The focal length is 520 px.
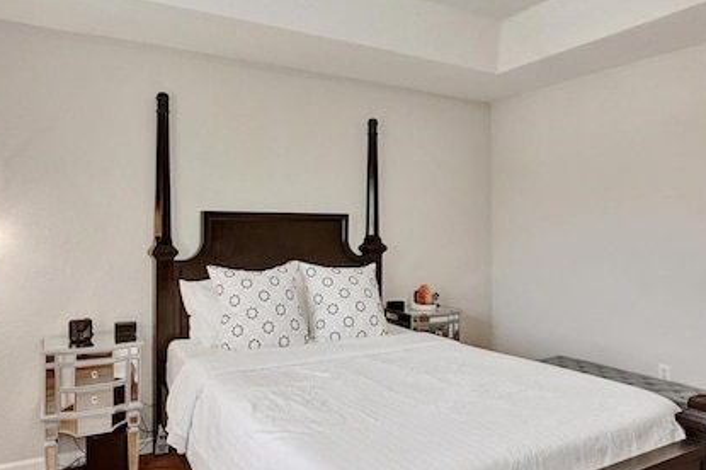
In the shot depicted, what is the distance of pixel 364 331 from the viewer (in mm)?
2985

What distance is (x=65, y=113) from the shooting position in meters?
2.74

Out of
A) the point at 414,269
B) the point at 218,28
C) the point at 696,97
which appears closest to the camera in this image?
the point at 218,28

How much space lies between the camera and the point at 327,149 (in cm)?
366

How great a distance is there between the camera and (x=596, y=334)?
3818 millimetres

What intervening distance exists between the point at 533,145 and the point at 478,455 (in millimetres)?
3246

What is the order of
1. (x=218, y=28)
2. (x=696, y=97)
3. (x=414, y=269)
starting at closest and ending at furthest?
(x=218, y=28) → (x=696, y=97) → (x=414, y=269)

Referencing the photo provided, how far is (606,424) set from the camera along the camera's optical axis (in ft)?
5.72

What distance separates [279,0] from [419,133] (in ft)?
5.68

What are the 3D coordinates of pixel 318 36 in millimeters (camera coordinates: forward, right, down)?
(2912, -202, -1114)

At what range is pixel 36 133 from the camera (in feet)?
8.73

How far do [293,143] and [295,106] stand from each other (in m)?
0.26

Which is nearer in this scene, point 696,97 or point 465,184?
point 696,97

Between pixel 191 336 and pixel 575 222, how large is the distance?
2821 millimetres

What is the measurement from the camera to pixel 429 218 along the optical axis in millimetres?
4214

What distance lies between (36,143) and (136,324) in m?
1.14

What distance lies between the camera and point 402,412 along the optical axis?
179cm

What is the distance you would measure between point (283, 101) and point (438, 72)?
1.07 meters

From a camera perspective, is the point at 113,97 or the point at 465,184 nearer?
the point at 113,97

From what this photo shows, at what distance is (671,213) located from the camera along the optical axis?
3.40 metres

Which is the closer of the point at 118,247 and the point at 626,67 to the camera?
the point at 118,247

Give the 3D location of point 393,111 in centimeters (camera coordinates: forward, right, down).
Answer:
(400, 29, -94)

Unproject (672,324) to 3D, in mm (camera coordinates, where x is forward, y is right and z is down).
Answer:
(3392, 1946, 549)
